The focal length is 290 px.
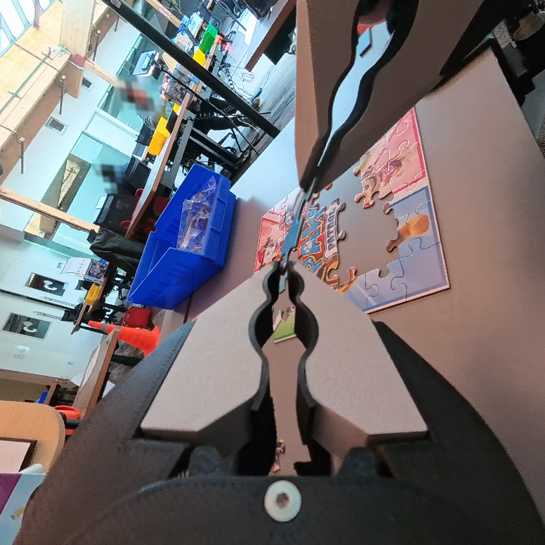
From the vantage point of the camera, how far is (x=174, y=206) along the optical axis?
710mm

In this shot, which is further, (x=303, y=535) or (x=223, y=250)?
(x=223, y=250)

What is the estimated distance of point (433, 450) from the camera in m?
0.06

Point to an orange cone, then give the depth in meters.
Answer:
(135, 336), 2.809 meters

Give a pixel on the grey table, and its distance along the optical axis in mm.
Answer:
(504, 325), 159 mm

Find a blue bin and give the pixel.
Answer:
[181, 249]

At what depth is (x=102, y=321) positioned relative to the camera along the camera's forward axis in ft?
16.04

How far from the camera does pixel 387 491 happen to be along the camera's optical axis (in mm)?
46

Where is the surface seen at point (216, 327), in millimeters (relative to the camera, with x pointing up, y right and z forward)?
(-18, -17, 92)

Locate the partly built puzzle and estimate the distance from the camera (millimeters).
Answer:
(413,249), 230 millimeters

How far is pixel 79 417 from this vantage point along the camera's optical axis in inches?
60.28

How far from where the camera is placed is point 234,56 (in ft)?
15.62

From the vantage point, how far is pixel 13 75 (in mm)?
5478

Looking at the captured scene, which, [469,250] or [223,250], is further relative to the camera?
[223,250]

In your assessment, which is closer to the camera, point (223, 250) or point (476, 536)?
point (476, 536)

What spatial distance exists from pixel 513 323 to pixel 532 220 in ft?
0.21

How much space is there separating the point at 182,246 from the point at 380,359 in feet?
1.77

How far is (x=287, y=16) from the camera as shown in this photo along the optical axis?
1310mm

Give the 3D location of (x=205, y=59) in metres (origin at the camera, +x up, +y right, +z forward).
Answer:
(2.165, -0.684, 3.270)

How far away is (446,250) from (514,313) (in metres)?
0.06

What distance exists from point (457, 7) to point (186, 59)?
1.49 m
